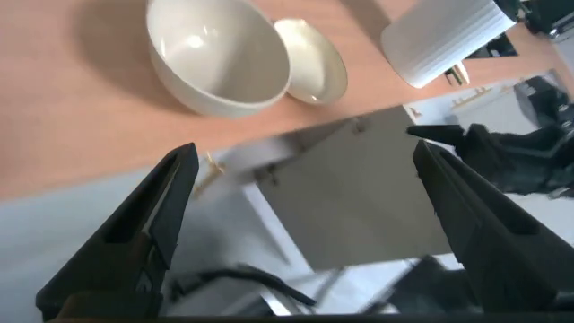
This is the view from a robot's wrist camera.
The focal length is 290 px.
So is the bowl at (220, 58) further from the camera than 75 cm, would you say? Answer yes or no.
No

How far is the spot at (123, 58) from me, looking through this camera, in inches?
It's about 11.5 in away.

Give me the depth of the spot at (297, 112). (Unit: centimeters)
About 40.3 cm.

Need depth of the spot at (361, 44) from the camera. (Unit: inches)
Looks like 24.4 in.

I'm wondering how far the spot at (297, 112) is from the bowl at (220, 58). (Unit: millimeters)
approx 121 mm

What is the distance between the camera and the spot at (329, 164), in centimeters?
87.2 cm or so.

